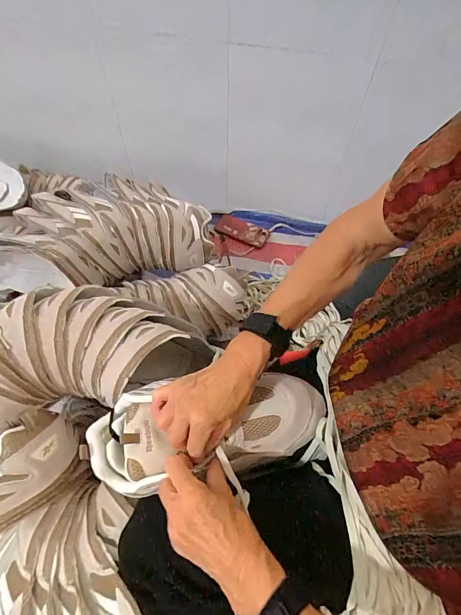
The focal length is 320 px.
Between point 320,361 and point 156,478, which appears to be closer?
point 156,478

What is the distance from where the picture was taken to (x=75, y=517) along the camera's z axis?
15.95 inches

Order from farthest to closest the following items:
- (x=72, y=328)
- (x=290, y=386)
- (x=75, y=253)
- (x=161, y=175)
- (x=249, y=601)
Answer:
(x=161, y=175) → (x=75, y=253) → (x=72, y=328) → (x=290, y=386) → (x=249, y=601)

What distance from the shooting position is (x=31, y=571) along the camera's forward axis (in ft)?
1.20

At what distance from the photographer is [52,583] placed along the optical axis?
0.36 m

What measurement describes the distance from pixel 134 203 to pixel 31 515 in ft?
1.66

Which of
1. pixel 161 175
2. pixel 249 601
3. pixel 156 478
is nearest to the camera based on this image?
pixel 249 601

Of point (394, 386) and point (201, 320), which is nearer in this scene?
point (394, 386)

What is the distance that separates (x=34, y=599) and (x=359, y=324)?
47.2 cm

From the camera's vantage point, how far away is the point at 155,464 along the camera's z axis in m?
0.34

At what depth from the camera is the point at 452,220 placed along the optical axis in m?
0.23

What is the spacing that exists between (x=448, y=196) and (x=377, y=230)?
0.288 feet

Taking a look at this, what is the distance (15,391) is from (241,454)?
0.28m

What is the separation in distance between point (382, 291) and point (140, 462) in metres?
0.30

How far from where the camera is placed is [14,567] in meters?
0.37

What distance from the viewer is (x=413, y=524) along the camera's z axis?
26.7cm

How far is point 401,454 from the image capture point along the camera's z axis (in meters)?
0.27

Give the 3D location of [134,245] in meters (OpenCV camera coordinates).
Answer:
(-0.196, -0.127, 0.658)

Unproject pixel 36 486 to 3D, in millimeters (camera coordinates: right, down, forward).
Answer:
(-231, 212, 383)

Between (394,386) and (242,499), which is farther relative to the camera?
(242,499)

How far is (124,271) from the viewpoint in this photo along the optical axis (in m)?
0.68

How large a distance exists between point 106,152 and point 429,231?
104.5 centimetres

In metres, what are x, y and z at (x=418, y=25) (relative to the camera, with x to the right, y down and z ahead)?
(0.344, -0.514, 0.589)
